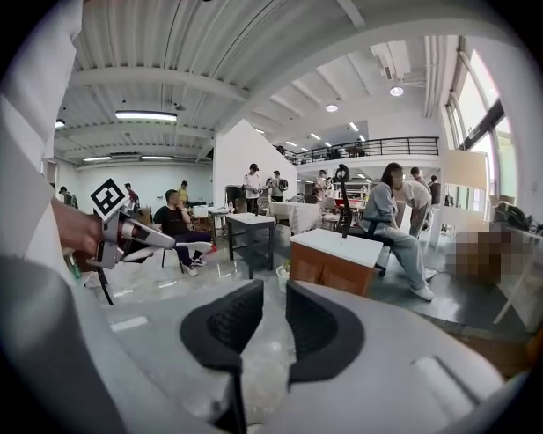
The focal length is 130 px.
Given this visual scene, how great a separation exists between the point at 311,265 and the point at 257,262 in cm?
111.9

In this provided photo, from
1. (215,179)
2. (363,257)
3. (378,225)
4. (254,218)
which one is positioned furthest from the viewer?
(215,179)

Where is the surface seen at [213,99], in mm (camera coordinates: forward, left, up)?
(1967, 1134, 2280)

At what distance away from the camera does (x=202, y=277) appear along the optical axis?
170.0cm

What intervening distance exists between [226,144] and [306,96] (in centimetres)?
540.6

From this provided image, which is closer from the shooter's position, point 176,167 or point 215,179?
point 215,179

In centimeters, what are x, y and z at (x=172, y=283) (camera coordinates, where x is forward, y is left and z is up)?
(145.8, 133.8, -91.2)

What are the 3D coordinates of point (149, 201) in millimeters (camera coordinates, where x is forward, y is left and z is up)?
(4494, 5232, 668)

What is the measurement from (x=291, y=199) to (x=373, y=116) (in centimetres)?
593.8

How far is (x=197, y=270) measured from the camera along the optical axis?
1855 millimetres

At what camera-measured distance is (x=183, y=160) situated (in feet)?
16.576

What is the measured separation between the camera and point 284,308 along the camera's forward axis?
124.3 centimetres

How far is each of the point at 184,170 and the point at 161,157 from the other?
1156 millimetres

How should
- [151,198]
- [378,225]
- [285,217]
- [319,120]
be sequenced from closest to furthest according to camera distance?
[378,225] < [285,217] < [151,198] < [319,120]

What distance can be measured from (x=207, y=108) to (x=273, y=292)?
11.884 feet

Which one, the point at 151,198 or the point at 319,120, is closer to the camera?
the point at 151,198

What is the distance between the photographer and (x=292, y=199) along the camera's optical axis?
567.3cm

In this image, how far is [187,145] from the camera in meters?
4.181

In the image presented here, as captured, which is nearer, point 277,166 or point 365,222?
point 365,222

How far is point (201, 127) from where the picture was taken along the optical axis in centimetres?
300.4

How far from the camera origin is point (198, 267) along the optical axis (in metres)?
1.956

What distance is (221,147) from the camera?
127.23 inches

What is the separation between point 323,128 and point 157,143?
7.883 metres
